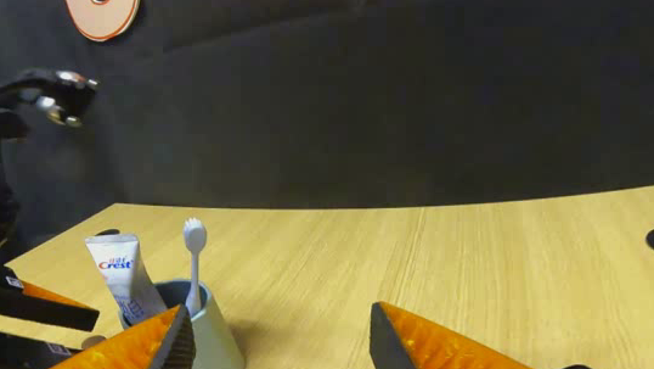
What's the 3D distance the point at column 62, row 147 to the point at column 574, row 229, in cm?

89.1 cm

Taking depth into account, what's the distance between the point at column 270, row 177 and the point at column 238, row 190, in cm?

7.5 cm

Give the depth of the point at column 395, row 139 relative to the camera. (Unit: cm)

49.1 cm

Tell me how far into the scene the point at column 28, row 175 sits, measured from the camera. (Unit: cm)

68.1 cm

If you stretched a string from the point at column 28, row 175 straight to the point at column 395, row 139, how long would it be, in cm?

76.9 cm

